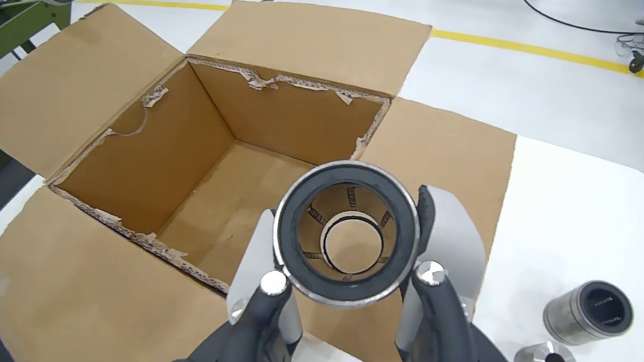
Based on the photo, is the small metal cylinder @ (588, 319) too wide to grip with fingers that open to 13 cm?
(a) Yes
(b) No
b
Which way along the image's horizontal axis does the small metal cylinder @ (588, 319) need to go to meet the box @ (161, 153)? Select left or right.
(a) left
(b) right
a
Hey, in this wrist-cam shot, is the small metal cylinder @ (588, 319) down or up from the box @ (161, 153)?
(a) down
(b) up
a
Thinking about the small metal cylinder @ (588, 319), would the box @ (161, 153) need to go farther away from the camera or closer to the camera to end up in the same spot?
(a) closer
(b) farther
a
